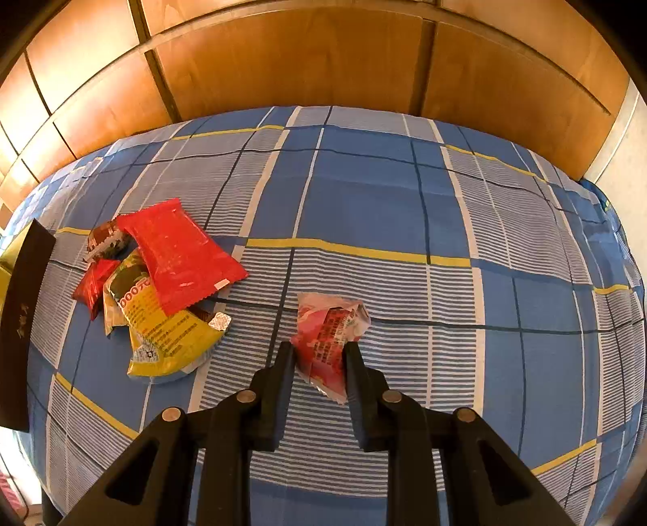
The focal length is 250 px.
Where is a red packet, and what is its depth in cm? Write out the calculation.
Pixel: (328, 322)
Endpoints: (321, 390), (336, 296)
Size in the image = sqrt((336 - 321)**2 + (390 - 296)**2) = 95 px
Real size ~ 4.6 cm
Depth = focal length * real size / size in the image = 250 * 4.6 / 95 = 12.1 cm
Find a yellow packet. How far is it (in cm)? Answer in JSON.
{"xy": [174, 340], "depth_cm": 11.9}
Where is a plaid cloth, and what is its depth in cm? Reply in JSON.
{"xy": [495, 276], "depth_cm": 15.0}
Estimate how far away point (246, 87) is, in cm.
26.0
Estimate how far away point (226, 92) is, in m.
0.267
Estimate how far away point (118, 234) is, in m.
0.154
